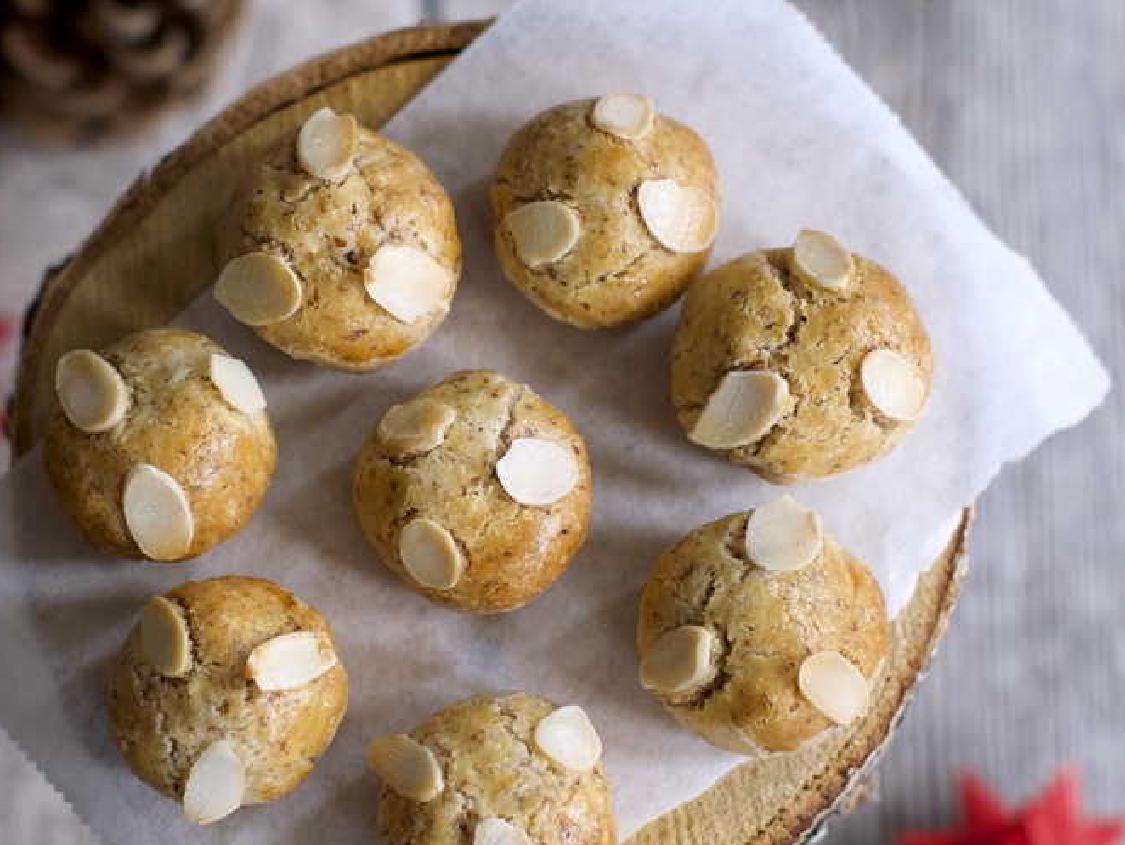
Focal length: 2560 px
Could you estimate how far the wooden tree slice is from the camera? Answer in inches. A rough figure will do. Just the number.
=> 15
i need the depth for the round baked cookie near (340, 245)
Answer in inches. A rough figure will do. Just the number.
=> 15
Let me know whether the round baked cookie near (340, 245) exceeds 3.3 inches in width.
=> no
